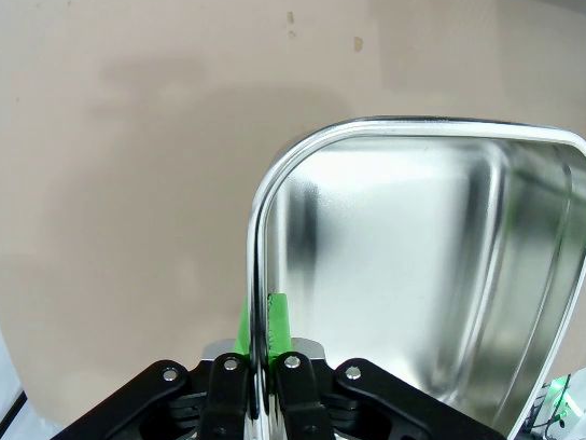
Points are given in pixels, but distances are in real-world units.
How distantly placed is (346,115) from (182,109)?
13.5 cm

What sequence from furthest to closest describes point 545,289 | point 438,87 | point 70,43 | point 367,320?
point 438,87 → point 70,43 → point 367,320 → point 545,289

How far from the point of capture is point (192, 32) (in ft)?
0.929

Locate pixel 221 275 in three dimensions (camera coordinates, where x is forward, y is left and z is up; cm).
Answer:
(34.2, 6.4, -4.9)

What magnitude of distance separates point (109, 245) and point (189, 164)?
0.104 metres

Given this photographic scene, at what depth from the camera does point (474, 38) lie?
30.9 centimetres

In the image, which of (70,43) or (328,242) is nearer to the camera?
(328,242)

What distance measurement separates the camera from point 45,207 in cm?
30.5

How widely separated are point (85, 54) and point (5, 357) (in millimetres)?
1231

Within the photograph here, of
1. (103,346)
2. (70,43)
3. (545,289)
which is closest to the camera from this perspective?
(545,289)

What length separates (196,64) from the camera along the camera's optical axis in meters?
0.290

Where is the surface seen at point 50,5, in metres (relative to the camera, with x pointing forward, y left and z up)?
(0.257, 0.209, 0.186)

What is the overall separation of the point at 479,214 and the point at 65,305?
364 mm

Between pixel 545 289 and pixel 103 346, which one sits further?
pixel 103 346

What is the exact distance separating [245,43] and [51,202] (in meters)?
0.219

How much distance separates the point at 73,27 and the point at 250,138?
0.603ft

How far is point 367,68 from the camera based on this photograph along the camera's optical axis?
12.09 inches

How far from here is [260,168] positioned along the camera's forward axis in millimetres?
320

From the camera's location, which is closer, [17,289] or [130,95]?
[130,95]

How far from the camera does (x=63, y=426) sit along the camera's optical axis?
37.4 centimetres

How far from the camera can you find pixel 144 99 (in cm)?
29.3

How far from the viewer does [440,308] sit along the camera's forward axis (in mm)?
237

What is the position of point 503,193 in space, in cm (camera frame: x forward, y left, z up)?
(21.0, -12.5, 1.5)
